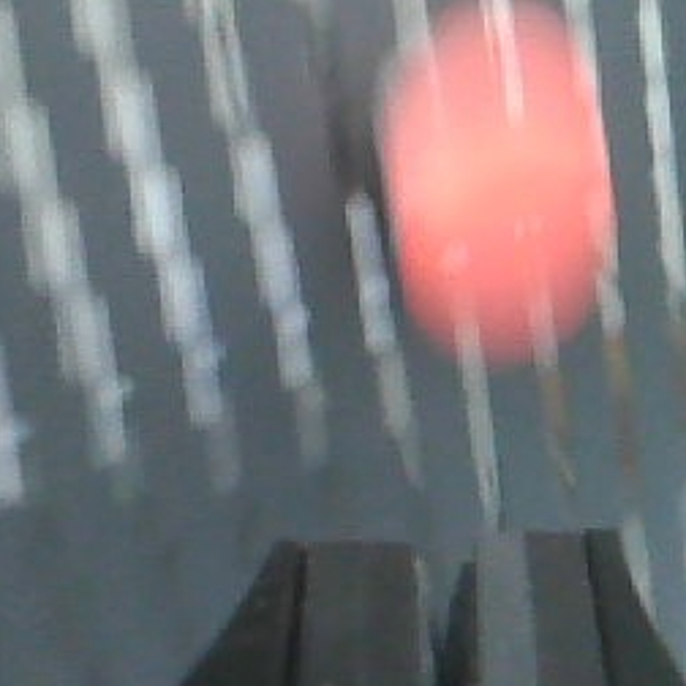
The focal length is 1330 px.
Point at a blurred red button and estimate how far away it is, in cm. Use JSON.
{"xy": [496, 181], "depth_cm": 20.3}
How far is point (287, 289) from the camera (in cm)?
21.7
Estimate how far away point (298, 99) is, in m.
0.21
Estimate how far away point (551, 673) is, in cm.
8.8
